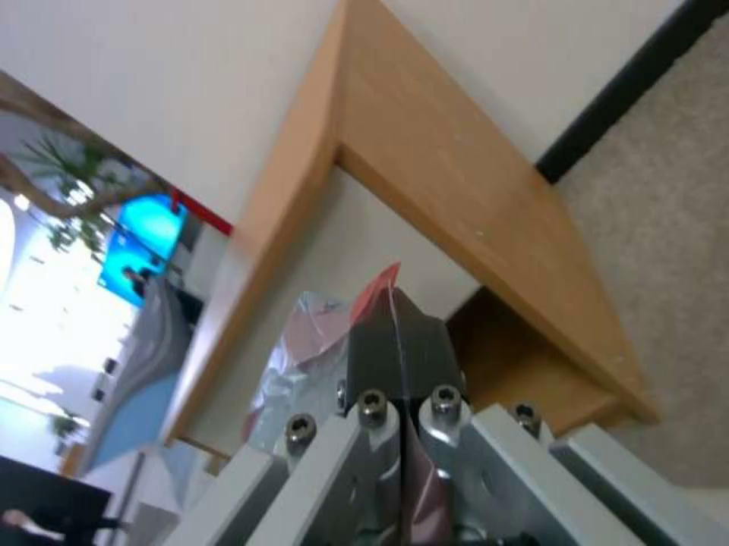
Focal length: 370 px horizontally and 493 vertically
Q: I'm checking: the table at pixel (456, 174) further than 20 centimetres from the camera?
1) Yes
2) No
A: 1)
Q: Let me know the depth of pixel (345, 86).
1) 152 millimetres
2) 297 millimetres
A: 2)
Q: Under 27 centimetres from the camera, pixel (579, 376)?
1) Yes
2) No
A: 2)
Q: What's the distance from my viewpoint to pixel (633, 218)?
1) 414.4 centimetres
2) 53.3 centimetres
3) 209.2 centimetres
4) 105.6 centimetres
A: 2)
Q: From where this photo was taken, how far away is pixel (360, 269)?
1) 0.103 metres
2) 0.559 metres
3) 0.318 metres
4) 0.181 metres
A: 3)
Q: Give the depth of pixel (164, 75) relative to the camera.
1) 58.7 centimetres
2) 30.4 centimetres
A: 1)
